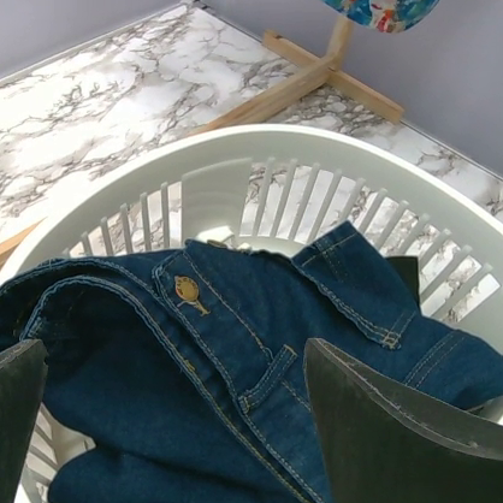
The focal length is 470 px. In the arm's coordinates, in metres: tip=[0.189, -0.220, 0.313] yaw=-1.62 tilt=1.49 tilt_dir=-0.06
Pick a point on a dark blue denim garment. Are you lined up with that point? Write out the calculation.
Dark blue denim garment: at (194, 450)
Spot straight below the gripper: (162, 485)
Error right in the image ≈ 0.019 m
Error up in the image ≈ 0.019 m
Image right, in the arm's axes = (cos(yaw), sin(yaw)) = (cos(-1.62), sin(-1.62)) = (-0.049, -0.999)
Image up, in the arm's axes = (-sin(yaw), cos(yaw)) = (0.999, -0.049)
Move = error right · image right + error up · image up = 0.019 · (-0.049, -0.999) + 0.019 · (0.999, -0.049) = (0.018, -0.020) m
Target = tip + move = (0.189, -0.220) + (0.018, -0.020) = (0.207, -0.240) m
Distance to move = √(0.018² + (-0.020)²) = 0.027 m
Lined up (within 0.02 m)? 0.027 ≥ 0.02, so no
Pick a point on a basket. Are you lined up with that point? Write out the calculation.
Basket: at (268, 188)
Spot straight below the gripper: (162, 485)
Error right in the image ≈ 0.095 m
Error up in the image ≈ 0.282 m
Image right, in the arm's axes = (cos(yaw), sin(yaw)) = (cos(-1.62), sin(-1.62)) = (-0.049, -0.999)
Image up, in the arm's axes = (-sin(yaw), cos(yaw)) = (0.999, -0.049)
Move = error right · image right + error up · image up = 0.095 · (-0.049, -0.999) + 0.282 · (0.999, -0.049) = (0.277, -0.109) m
Target = tip + move = (0.189, -0.220) + (0.277, -0.109) = (0.466, -0.329) m
Distance to move = √(0.277² + (-0.109)²) = 0.298 m
Lined up (within 0.02 m)? 0.298 ≥ 0.02, so no
